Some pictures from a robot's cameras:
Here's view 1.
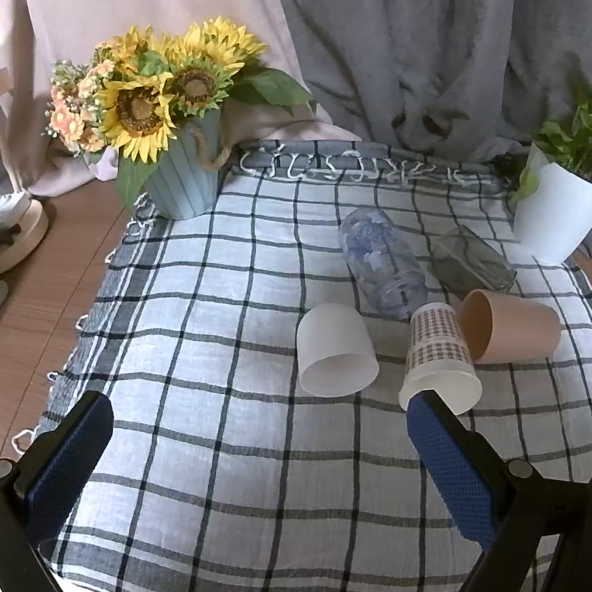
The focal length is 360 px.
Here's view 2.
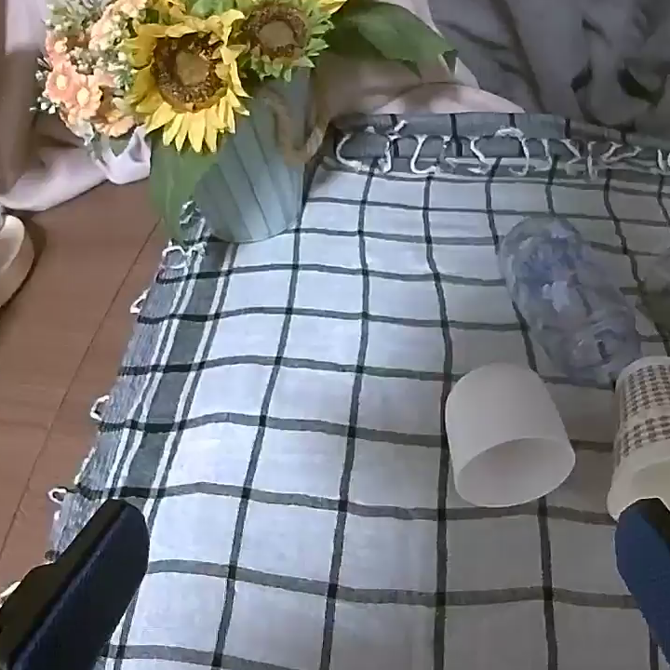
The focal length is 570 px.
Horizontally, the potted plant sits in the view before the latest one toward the left.
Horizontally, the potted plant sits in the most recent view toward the left.
